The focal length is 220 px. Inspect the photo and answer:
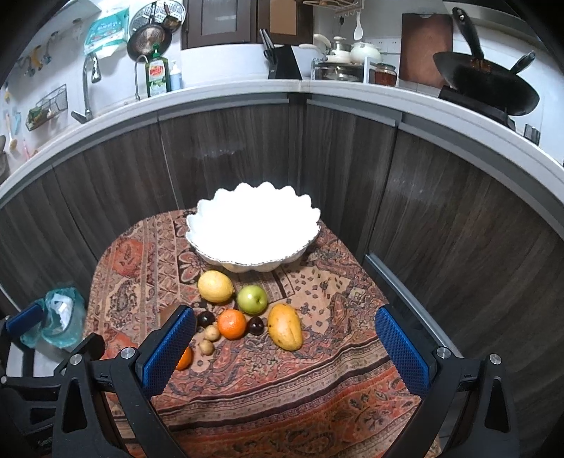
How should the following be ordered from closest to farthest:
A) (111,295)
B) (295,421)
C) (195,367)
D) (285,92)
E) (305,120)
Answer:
1. (295,421)
2. (195,367)
3. (111,295)
4. (285,92)
5. (305,120)

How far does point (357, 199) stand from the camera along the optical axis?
51.2 cm

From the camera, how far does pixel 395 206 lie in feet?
1.342

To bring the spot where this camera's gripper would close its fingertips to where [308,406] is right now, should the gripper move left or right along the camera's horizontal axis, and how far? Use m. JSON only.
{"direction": "right", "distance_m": 0.031}

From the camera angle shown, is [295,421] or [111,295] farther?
[111,295]

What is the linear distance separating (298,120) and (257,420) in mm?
775

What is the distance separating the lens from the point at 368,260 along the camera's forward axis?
0.547 metres

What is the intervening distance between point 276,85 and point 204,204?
16.18 inches

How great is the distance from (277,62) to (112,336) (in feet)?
4.038

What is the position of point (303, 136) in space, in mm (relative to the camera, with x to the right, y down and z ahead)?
(63, -358, 664)

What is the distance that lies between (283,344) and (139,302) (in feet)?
0.959

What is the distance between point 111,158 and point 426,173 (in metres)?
0.784

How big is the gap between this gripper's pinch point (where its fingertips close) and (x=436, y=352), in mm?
90

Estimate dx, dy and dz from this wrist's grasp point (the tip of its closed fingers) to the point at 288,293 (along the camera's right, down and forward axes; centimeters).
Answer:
(0.6, 5.4, 25.4)

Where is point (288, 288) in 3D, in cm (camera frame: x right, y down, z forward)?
(0.7, 8.2, 39.2)

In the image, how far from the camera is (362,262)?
0.574 m

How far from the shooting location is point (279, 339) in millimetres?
292

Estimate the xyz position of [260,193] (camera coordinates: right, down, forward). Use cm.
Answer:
(-6.3, -13.0, 55.3)

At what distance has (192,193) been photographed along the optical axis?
653 mm

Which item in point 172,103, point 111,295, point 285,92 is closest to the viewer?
point 111,295

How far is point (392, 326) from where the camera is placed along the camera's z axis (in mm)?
88

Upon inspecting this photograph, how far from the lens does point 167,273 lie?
0.410m

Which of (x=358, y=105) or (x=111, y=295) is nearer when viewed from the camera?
(x=111, y=295)

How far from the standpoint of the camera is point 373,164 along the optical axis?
0.423 m

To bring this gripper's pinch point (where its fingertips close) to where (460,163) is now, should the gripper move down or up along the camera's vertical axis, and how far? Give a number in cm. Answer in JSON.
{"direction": "up", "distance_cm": 16.1}

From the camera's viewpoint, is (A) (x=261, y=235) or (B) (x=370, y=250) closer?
(A) (x=261, y=235)

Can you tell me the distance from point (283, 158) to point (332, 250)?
1.343 ft
